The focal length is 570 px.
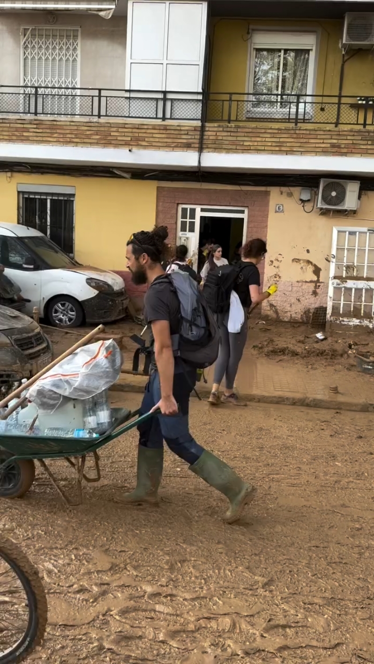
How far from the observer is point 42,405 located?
3410mm

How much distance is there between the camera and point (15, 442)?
3297 mm

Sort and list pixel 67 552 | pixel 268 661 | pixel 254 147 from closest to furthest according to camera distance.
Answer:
pixel 268 661 → pixel 67 552 → pixel 254 147

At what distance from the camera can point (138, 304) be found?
41.5ft

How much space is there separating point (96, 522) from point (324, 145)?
971cm

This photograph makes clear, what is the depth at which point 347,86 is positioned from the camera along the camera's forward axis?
12.5 metres

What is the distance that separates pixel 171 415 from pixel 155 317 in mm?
609

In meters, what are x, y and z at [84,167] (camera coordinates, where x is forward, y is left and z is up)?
(12.39, 2.23, 3.59)

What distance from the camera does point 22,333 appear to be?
6402 mm

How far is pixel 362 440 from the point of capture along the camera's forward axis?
5.75 meters

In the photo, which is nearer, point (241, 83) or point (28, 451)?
point (28, 451)

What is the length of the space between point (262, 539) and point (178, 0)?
1144 cm

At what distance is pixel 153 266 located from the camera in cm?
351

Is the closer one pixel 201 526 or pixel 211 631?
pixel 211 631

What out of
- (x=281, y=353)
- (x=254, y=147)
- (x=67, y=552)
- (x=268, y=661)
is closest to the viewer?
(x=268, y=661)

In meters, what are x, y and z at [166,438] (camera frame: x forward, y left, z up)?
(3.56, 0.13, -0.67)

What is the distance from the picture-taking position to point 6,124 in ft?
39.1

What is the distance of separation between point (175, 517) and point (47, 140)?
9.99 meters

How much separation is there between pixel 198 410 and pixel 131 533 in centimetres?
285

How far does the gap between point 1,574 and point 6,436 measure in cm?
82

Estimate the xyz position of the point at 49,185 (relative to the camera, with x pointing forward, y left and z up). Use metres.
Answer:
(12.72, 3.07, 3.29)

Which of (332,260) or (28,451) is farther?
(332,260)

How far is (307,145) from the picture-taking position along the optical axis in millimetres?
11359
